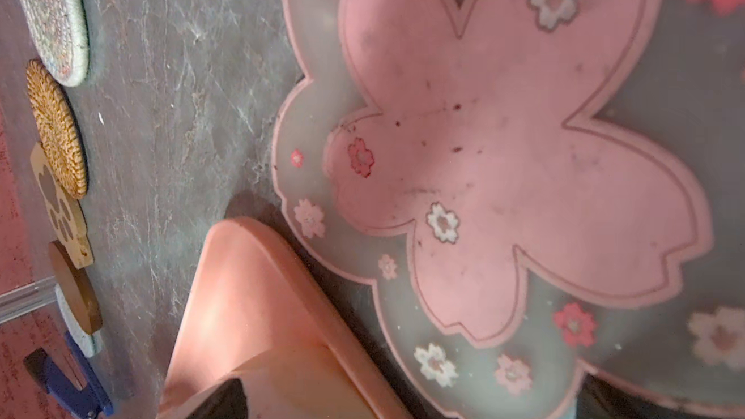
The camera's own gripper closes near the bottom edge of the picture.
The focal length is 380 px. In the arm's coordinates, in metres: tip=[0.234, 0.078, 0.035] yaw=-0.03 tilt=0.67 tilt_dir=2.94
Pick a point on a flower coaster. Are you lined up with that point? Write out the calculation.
Flower coaster: at (590, 197)
Going straight down, the gripper lands at: (458, 337)
Gap right in the image ≈ 0.029 m
Gap up in the image ≈ 0.050 m
Image right, in the arm's axes = (cos(yaw), sin(yaw)) = (cos(-0.03), sin(-0.03)) = (1.000, -0.030)
Image up, in the arm's axes = (-sin(yaw), cos(yaw)) = (0.030, 1.000)
Move = gap right × image right + gap up × image up = 0.029 × (1.000, -0.030) + 0.050 × (0.030, 1.000) = (0.031, 0.049) m
Target = tip + move = (0.234, 0.078) + (0.031, 0.049) = (0.265, 0.127) m
Distance to move = √(0.031² + 0.049²) = 0.058 m
Lined up (within 0.02 m)? 0.058 ≥ 0.02, so no
